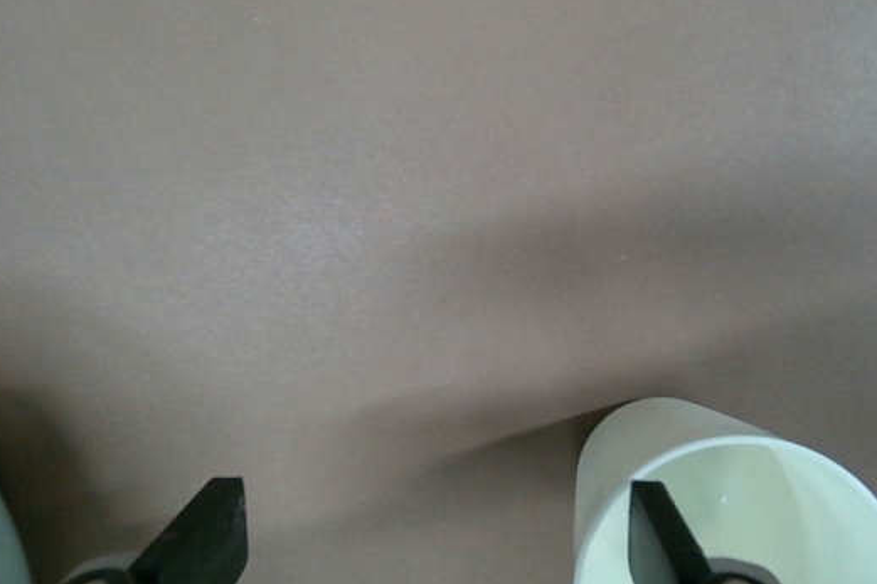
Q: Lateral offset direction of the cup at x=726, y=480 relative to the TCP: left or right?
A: To center on the cup at x=726, y=480, the arm must translate right.
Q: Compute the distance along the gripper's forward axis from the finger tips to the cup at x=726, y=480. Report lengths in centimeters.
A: In the gripper's forward direction, the gap from the tips to the cup at x=726, y=480 measures 6.0 centimeters.
